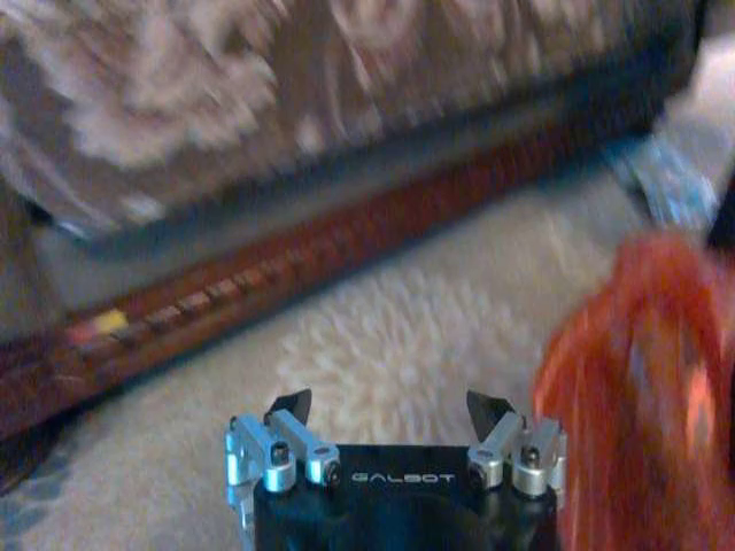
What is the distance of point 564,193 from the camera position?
963 mm

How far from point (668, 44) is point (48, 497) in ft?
4.95

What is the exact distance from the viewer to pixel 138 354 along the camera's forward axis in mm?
501

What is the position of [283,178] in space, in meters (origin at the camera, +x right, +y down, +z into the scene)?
(-0.131, -0.110, 0.541)

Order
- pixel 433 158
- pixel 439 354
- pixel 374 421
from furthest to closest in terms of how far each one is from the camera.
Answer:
pixel 433 158, pixel 439 354, pixel 374 421

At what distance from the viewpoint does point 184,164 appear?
38.5 cm

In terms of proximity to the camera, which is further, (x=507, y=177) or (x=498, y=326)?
(x=507, y=177)

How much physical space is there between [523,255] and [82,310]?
0.76 meters

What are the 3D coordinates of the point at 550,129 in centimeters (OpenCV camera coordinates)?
(40.5, -25.8, 85.0)

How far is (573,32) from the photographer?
64.4 cm

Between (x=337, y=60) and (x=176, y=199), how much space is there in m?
0.22

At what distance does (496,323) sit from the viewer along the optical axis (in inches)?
26.16

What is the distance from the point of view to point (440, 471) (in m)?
0.13

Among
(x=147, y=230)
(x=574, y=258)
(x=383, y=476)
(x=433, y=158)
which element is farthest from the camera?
(x=574, y=258)

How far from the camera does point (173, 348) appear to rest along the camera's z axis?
52.6 centimetres

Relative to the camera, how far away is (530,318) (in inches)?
26.26

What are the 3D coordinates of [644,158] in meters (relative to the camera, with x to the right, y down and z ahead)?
(0.797, -0.265, 1.089)

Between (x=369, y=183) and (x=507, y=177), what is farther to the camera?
(x=507, y=177)

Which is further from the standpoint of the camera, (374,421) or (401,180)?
(401,180)

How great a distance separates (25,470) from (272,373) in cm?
33.1

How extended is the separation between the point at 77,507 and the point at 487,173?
781 millimetres

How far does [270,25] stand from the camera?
39.8cm

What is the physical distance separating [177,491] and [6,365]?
0.22m
